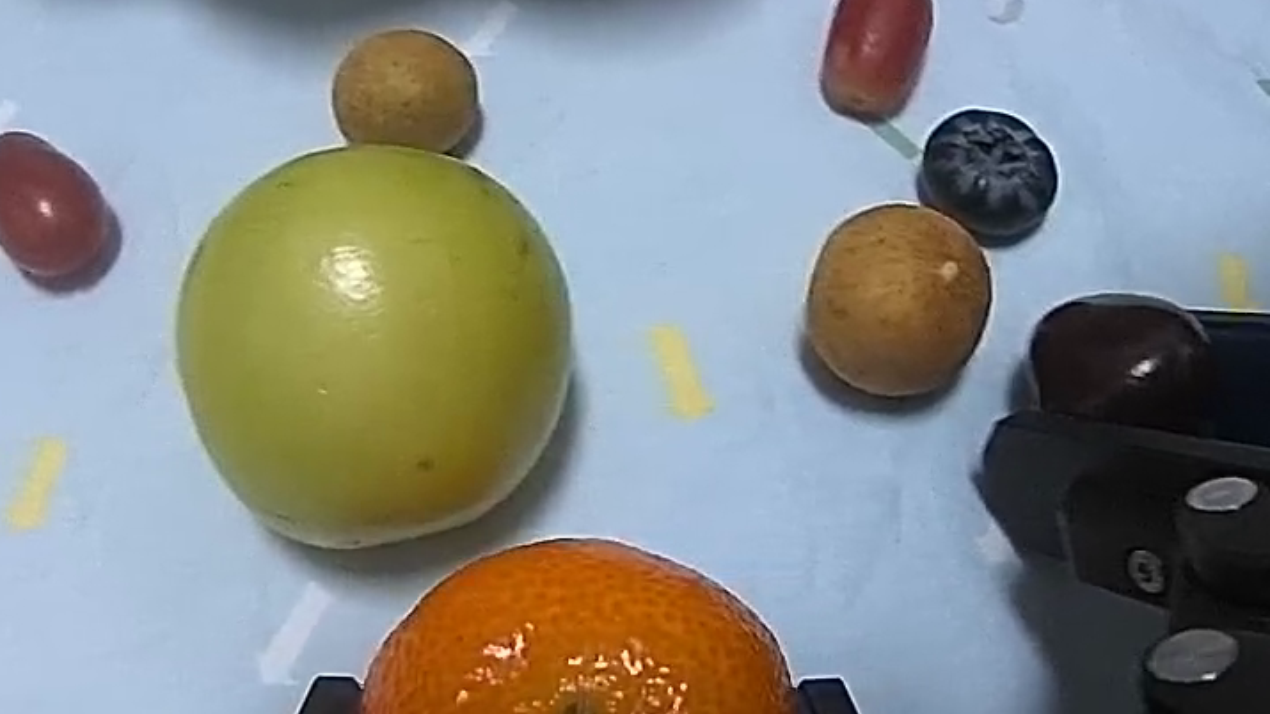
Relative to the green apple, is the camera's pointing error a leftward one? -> no
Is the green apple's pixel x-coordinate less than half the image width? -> yes
